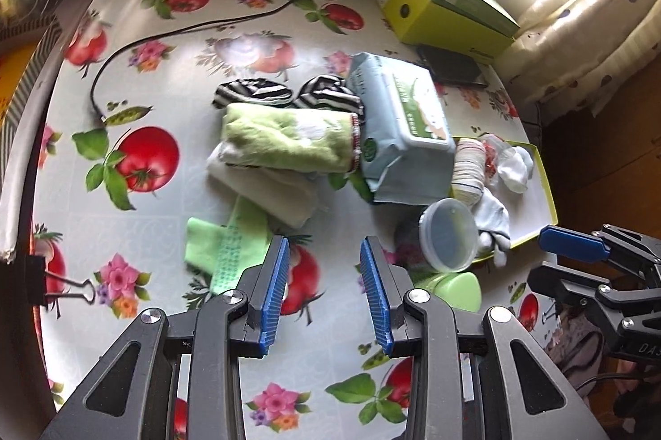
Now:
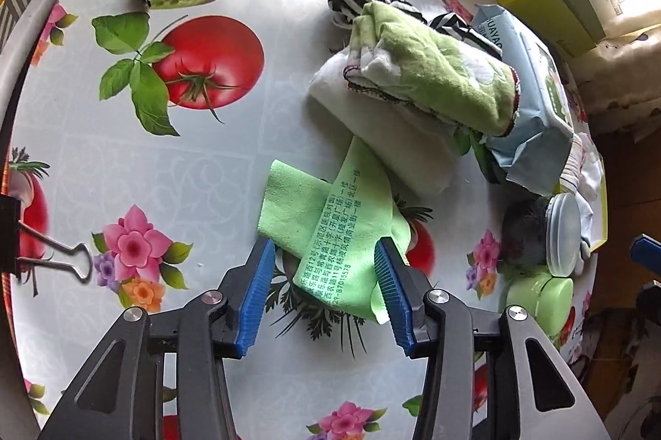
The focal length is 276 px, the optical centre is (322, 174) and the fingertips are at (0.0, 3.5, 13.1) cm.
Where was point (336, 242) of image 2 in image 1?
[230, 263]
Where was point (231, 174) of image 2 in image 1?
[168, 228]
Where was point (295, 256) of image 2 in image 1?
[209, 274]
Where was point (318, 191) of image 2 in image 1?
[217, 233]
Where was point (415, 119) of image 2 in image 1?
[277, 175]
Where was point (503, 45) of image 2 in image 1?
[367, 89]
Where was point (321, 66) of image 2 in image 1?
[212, 153]
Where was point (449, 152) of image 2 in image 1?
[308, 193]
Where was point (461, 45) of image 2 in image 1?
[300, 113]
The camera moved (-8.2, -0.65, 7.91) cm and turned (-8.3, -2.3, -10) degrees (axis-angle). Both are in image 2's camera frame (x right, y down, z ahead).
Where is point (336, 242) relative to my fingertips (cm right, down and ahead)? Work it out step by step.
In image 1: (230, 263)
Lens distortion: too large to triangulate
Depth ≈ 13.7 cm
Right of the camera = (x - centre x) · depth / focal length = (336 - 322) · 13.7 / 276 = 0.7 cm
Down from the camera = (y - centre y) · depth / focal length = (242 - 174) · 13.7 / 276 = 3.4 cm
Offset = (right, down, depth) - fingertips = (0.7, 3.4, 13.7) - (0.0, 3.5, 13.1) = (0.7, -0.1, 0.6) cm
Is that point where the fingertips would close? maybe
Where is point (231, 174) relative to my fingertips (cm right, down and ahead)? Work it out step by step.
In image 1: (168, 228)
Lens distortion: too large to triangulate
Depth ≈ 14.0 cm
Right of the camera ≈ -4.8 cm
Down from the camera ≈ 0.0 cm
Offset = (right, down, depth) - fingertips = (-4.8, 0.0, 14.0) - (0.0, 3.5, 13.1) = (-4.8, -3.5, 0.9) cm
Is that point where the fingertips would close? no
